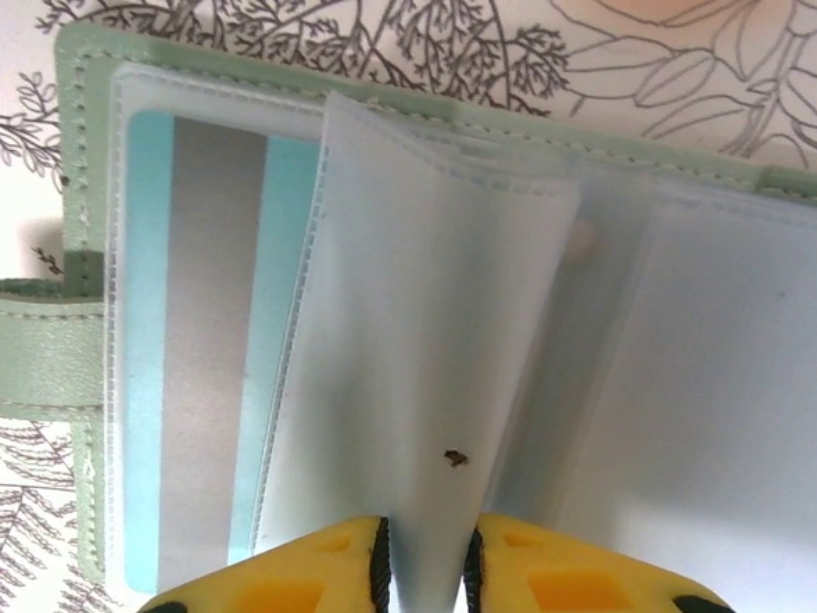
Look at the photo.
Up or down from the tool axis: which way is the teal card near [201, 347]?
up
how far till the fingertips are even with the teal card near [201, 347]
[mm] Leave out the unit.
9
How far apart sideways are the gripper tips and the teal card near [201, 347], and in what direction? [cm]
left: 3.7
